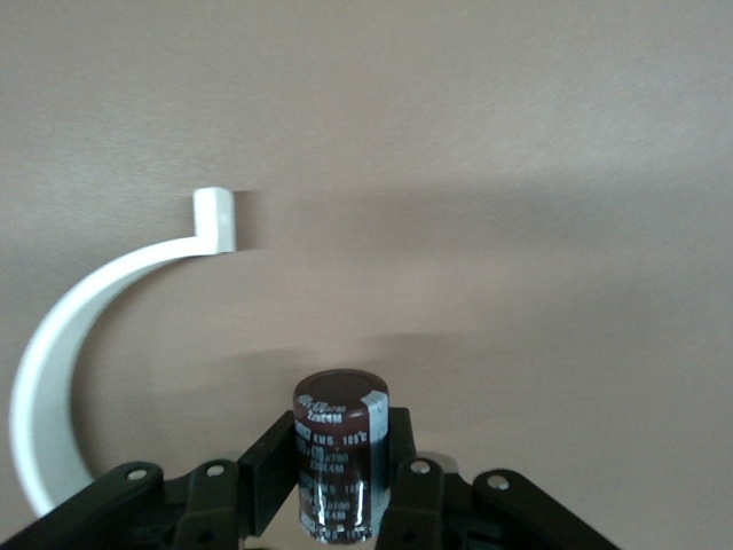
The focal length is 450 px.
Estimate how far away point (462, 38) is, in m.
0.18
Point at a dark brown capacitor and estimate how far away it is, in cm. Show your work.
Position in the image: (340, 448)
Edges: (298, 456), (387, 456)
Size in pixels = 387 - 298 = 89 px
Actual size ≈ 2.6 cm
Distance from the camera = focal length · actual size / size in pixels = 450 · 2.6 / 89 = 13.1 cm
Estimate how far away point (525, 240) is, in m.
0.20
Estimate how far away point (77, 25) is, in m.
0.17
